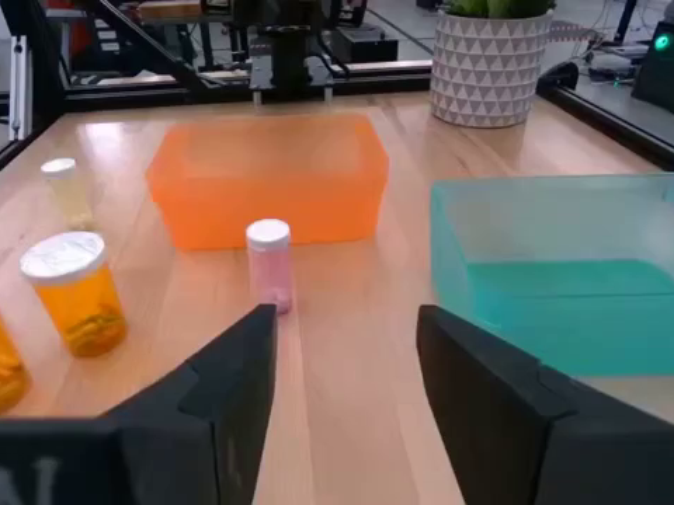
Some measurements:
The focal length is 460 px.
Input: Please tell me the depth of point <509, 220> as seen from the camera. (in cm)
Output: 34.0 cm
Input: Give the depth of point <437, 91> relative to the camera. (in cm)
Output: 60.4 cm
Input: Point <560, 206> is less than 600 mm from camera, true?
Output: yes
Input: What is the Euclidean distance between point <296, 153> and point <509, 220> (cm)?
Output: 21.6 cm
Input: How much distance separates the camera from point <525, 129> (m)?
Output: 0.585 m
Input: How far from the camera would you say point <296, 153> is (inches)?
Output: 17.9 in
